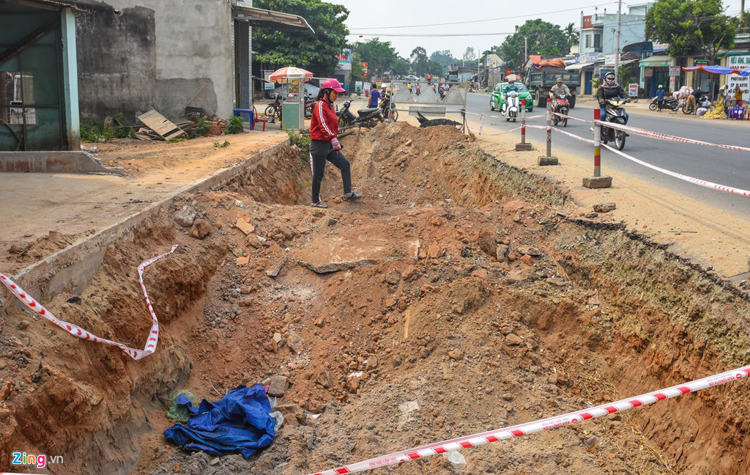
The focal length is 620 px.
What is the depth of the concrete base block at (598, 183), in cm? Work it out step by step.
Opposite edges: (582, 182), (611, 182)
Actual span ~ 39.0 cm
Apparent span = 611 - 582 = 29 px
Distance = focal length * actual span / apparent span = 620 * 39.0 / 29 = 833.8 cm
